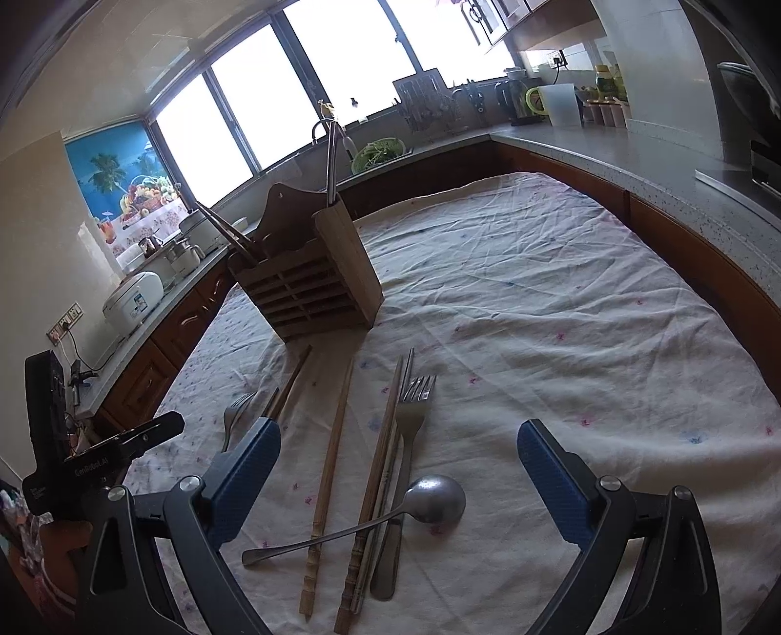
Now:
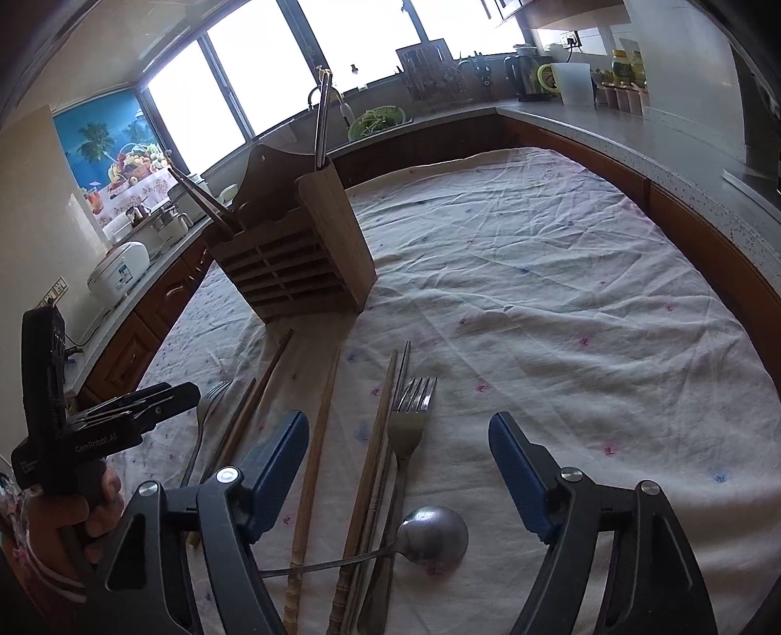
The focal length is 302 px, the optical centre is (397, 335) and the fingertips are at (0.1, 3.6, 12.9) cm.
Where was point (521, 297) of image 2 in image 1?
[507, 305]
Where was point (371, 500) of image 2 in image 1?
[382, 475]
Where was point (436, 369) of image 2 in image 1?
[435, 368]
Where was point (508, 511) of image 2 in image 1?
[499, 476]
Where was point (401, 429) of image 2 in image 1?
[406, 417]
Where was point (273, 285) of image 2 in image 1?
[293, 306]
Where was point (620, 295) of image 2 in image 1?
[594, 296]
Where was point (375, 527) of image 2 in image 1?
[385, 498]
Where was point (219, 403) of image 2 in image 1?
[244, 411]
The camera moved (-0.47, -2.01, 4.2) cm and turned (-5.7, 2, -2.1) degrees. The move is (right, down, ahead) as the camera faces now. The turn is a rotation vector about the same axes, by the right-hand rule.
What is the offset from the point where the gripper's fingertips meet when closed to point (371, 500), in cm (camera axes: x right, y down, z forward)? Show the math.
Same point in image 1: (382, 475)
Lens distortion: too large to triangulate
Estimated depth ≈ 15.8 cm
Right of the camera ≈ -1.5 cm
Down from the camera ≈ 9.7 cm
Offset = (right, down, depth) − fingertips = (-1.5, 9.7, 15.8) − (0.1, 3.6, 12.9) = (-1.6, 6.1, 2.9) cm
Is that point where the fingertips would close? no
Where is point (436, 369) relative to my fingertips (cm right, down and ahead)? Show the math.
Same point in image 1: (435, 368)
Lens distortion: small
Without the rotation = (435, 368) rotated by (5.7, -2, 2.1) degrees = (423, 339)
Parallax in y = 339 − 369 = -30 px
Pixels from centre = 339 − 335 = 4 px
Depth = (focal length × move down − pixels from centre × move ahead) / parallax = (302 × (-2.01) − 4 × 4.2) / (-30) = (-607.02 − 16.8) / (-30) = -623.82 / (-30) = 20.8 cm
Right of the camera = (x − centre x) × depth / focal length = (436 − 397) × 20.8 / 302 = 2.7 cm
Down from the camera = (y − centre y) × depth / focal length = (369 − 335) × 20.8 / 302 = 2.3 cm
Offset = (right, down, depth) − fingertips = (2.7, 2.3, 20.8) − (0.1, 3.6, 12.9) = (2.6, -1.3, 7.9) cm
Is that point where the fingertips would close? no
